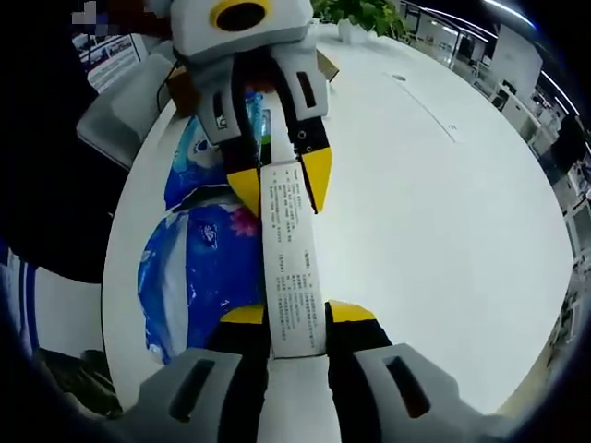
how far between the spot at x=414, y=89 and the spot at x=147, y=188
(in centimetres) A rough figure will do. approx 56 cm
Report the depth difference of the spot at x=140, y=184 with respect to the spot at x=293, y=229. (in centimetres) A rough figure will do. Around 12 cm deeper.
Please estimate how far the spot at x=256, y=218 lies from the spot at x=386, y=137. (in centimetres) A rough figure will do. About 21 cm, straight-line.
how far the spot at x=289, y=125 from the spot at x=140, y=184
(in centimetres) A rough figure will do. About 25 cm, straight-line.
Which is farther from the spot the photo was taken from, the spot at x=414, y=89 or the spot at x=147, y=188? The spot at x=414, y=89 is further away.
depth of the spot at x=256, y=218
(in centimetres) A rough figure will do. Roughly 14 cm from the viewpoint.
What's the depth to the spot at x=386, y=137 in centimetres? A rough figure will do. Roughly 23 cm from the viewpoint.
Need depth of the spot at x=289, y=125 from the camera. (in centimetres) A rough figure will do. It's roughly 12 cm from the lens.
